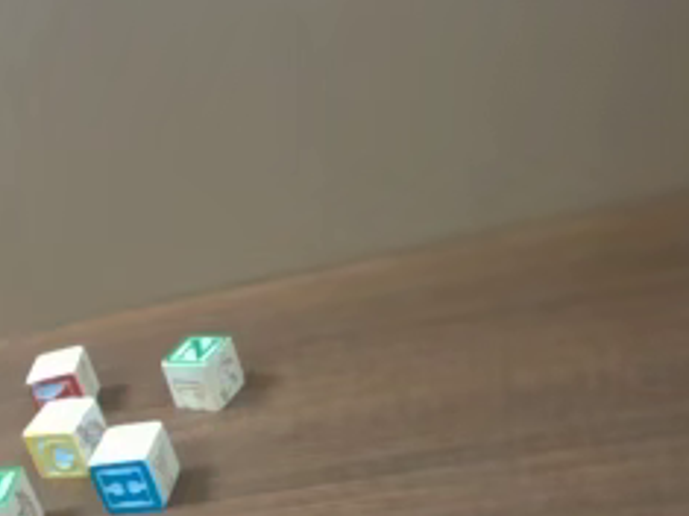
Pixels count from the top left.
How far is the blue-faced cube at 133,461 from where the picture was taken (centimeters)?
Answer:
43.7 centimeters.
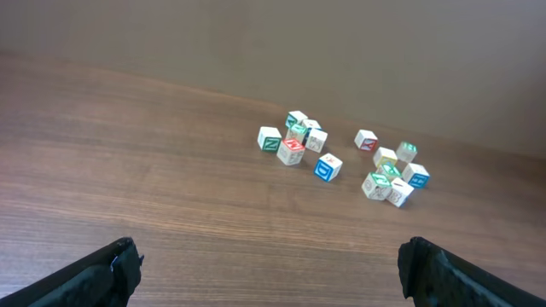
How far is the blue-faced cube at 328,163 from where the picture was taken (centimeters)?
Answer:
43.0 centimeters.
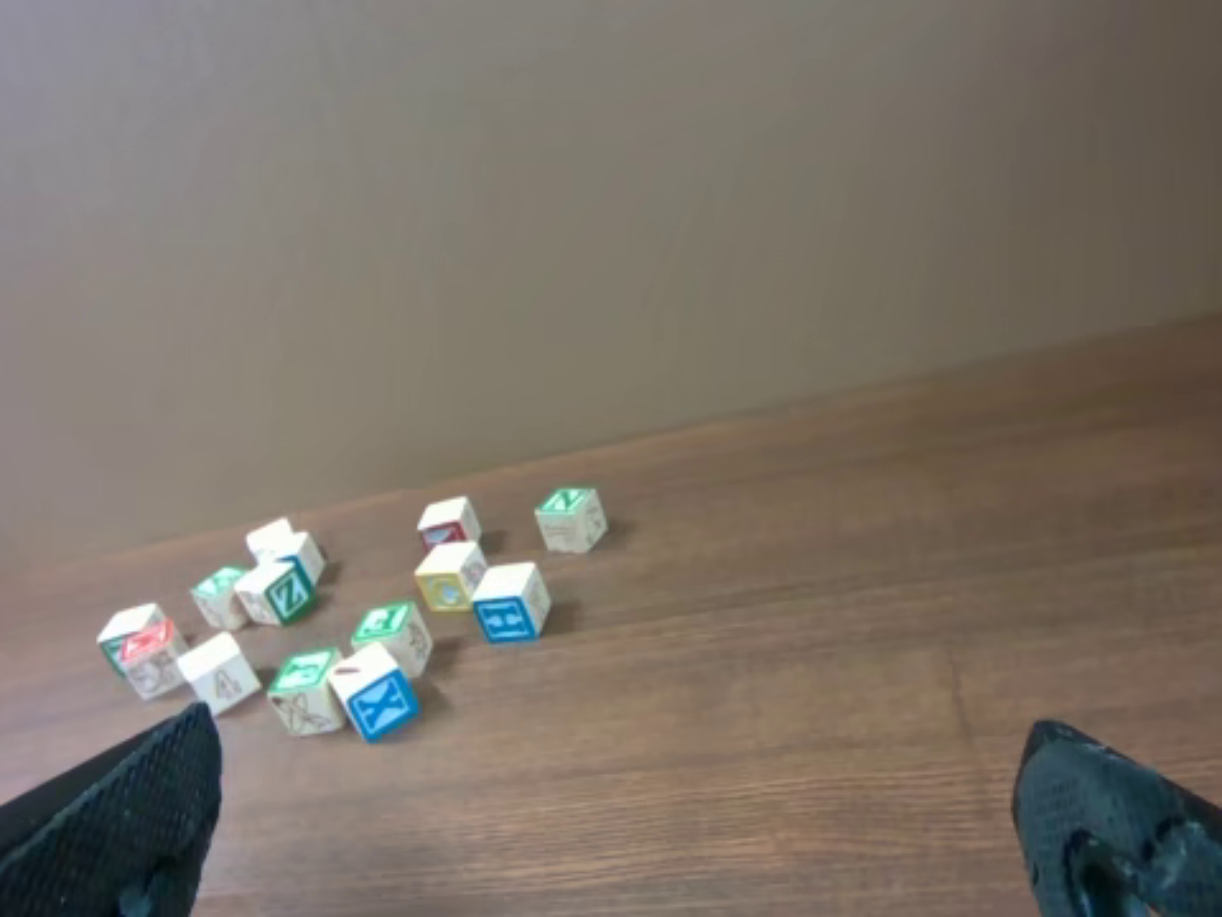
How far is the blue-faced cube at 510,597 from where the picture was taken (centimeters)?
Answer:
43.8 centimeters.
